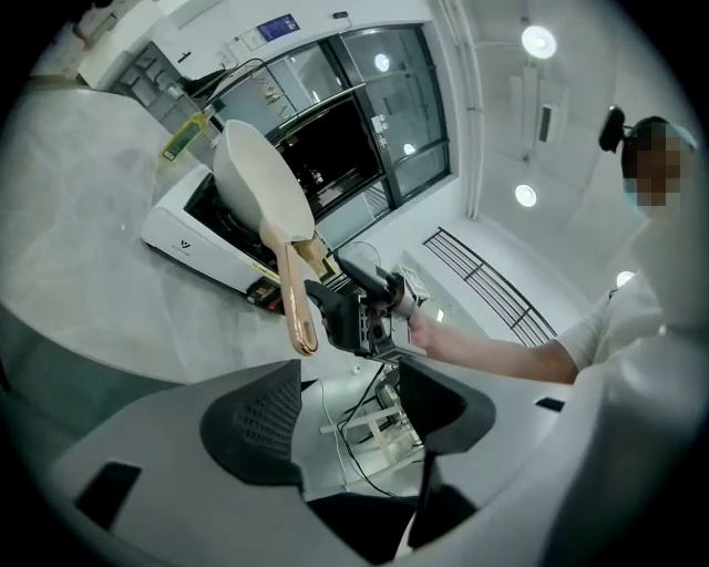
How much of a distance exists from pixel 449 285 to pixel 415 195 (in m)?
2.096

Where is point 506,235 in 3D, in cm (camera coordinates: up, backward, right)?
(114.4, -318.7, 375.3)

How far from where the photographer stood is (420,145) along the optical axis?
2.586m

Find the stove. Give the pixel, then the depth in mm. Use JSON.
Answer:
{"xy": [211, 260], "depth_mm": 204}

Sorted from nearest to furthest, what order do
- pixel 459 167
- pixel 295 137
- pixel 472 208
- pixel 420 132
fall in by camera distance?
1. pixel 295 137
2. pixel 420 132
3. pixel 459 167
4. pixel 472 208

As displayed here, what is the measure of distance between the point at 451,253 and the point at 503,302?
63.58 inches

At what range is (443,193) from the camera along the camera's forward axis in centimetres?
325.1

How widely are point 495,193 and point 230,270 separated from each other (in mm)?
4711

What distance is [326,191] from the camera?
8.588ft

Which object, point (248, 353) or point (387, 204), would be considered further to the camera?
point (387, 204)

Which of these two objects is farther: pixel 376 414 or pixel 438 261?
pixel 438 261

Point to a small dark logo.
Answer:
(177, 246)

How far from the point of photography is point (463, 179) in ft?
10.378

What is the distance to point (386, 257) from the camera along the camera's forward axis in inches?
152.47

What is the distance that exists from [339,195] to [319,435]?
322.1cm

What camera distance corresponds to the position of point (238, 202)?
0.727 feet

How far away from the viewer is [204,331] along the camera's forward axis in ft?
0.572

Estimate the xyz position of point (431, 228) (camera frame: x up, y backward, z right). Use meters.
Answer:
(1.334, -3.870, 1.945)

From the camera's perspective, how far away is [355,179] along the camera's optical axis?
2.667 metres
